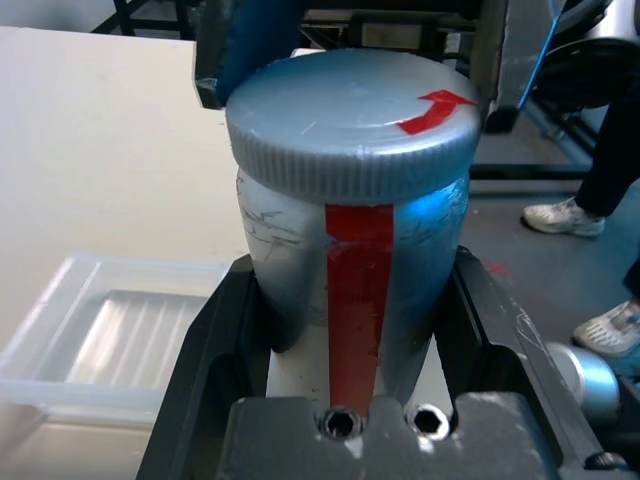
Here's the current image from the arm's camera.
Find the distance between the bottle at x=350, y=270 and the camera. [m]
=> 0.077
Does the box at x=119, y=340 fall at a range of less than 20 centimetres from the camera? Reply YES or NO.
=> NO
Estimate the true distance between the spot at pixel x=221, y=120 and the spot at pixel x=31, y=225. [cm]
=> 24.2
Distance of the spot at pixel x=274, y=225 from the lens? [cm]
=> 7.6
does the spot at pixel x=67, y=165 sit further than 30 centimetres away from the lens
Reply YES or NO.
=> YES
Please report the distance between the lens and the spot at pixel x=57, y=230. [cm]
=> 31.9
